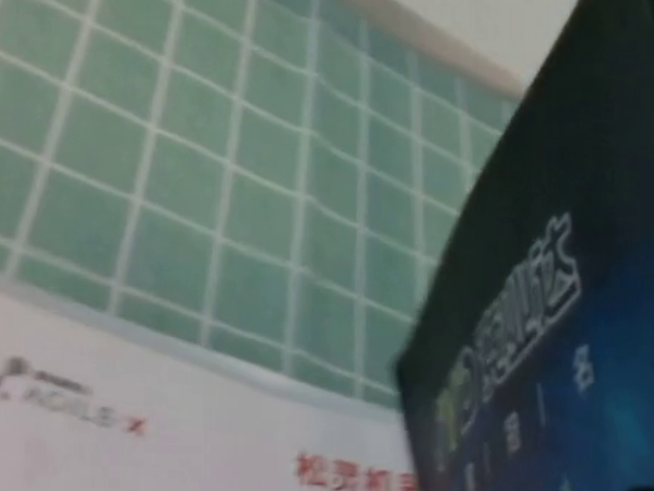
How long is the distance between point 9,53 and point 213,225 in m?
0.11

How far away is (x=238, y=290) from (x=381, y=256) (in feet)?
0.32

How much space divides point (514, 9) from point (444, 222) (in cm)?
21.2

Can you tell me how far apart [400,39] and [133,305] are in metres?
0.31

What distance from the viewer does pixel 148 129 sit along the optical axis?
0.42 meters

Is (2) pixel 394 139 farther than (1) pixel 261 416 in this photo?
Yes

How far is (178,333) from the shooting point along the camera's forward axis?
0.37m

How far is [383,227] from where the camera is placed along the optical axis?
0.48 metres

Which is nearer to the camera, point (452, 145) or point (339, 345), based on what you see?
point (339, 345)

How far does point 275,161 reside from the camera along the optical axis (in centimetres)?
46.1

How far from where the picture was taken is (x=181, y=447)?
32.8cm

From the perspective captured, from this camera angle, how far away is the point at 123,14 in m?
0.46

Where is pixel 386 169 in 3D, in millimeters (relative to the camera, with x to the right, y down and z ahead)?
(34, -44, 512)

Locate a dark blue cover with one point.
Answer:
[604, 376]

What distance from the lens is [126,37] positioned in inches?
17.68

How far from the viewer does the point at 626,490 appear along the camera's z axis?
0.378ft

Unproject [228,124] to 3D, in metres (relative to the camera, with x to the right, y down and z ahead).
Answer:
(-0.049, -0.060, 0.457)
